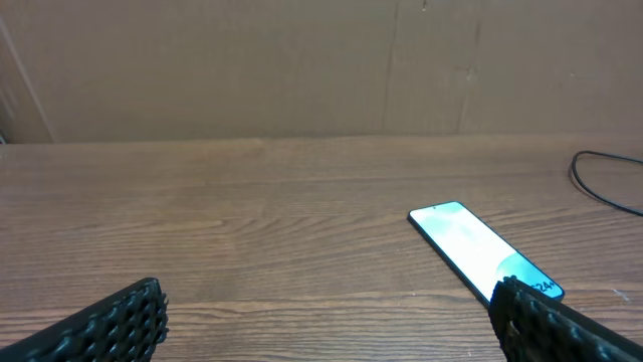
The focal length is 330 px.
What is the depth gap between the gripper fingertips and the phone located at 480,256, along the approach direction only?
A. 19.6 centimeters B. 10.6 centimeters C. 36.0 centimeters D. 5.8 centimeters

A. 19.6 centimeters

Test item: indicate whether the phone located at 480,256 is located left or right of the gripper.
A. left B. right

B. right

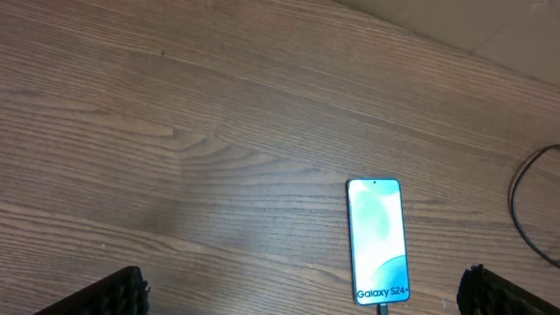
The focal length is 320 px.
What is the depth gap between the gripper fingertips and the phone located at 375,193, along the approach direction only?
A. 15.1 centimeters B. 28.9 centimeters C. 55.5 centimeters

B. 28.9 centimeters

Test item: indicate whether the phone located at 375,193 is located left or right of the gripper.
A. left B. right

B. right

